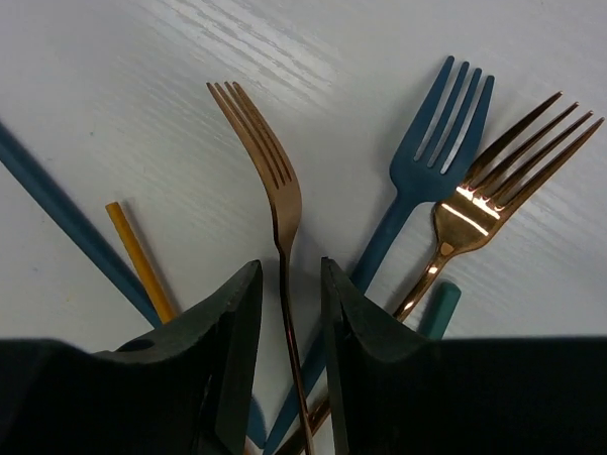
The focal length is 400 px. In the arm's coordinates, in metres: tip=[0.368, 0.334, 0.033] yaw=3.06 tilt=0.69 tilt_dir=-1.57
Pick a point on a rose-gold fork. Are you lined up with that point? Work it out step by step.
Rose-gold fork: at (257, 136)
Where the gripper would land if lowered straight down: (291, 266)
Gap right in the picture ≈ -0.011 m
Gap up in the picture ≈ 0.047 m
Picture right, in the arm's axes = (cos(yaw), sin(yaw)) = (cos(3.06), sin(3.06)) = (-0.997, 0.082)
Picture up, in the arm's axes = (-sin(yaw), cos(yaw)) = (-0.082, -0.997)
Move = gap right × picture right + gap up × picture up = -0.011 × (-0.997, 0.082) + 0.047 × (-0.082, -0.997) = (0.007, -0.048) m
Goal = tip + move = (0.368, 0.334) + (0.007, -0.048) = (0.375, 0.286) m
Distance to move = √(0.007² + (-0.048)²) = 0.049 m
Lined up (within 0.02 m)? 0.049 ≥ 0.02, so no
